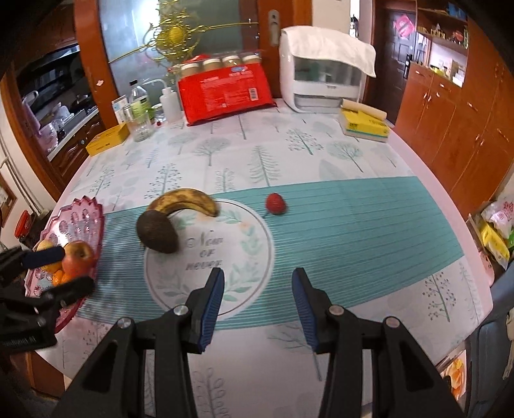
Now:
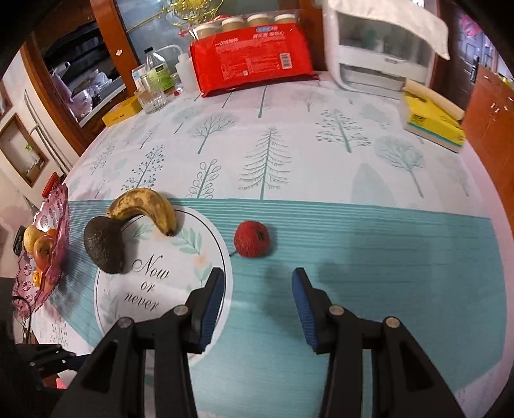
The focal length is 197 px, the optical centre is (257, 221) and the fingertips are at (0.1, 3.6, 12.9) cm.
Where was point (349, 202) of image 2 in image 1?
[320, 180]
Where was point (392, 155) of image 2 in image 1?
[339, 152]
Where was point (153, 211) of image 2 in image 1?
[200, 200]
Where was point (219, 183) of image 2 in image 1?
[237, 181]
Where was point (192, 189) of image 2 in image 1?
[217, 187]
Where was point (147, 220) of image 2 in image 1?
[187, 212]
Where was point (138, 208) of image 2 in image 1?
[181, 202]
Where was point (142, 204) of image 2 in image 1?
[186, 198]
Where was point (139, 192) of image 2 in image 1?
[180, 191]
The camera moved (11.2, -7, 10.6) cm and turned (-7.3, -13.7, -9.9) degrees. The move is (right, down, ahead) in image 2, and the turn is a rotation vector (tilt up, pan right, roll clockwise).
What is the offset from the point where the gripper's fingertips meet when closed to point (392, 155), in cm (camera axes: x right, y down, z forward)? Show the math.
In image 1: (339, 152)
Lens distortion: too large to triangulate
Depth: about 22.8 cm
Right of the camera: about 19.7 cm
Down from the camera: about -9.8 cm
From the fingertips = (right, down, depth) - fingertips = (19.7, -9.8, 22.8) - (0.1, 3.6, 12.9) = (19.6, -13.4, 9.9) cm
Between the fingers? no
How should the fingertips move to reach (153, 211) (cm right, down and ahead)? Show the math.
In image 1: (200, 200)
Lens distortion: too large to triangulate
Depth: about 20.5 cm
Right of the camera: about -12.0 cm
Down from the camera: about -1.1 cm
From the fingertips = (right, down, depth) - fingertips = (-12.0, -1.1, 20.5) - (0.1, 3.6, 12.9) = (-12.1, -4.7, 7.6) cm
Between the fingers? no
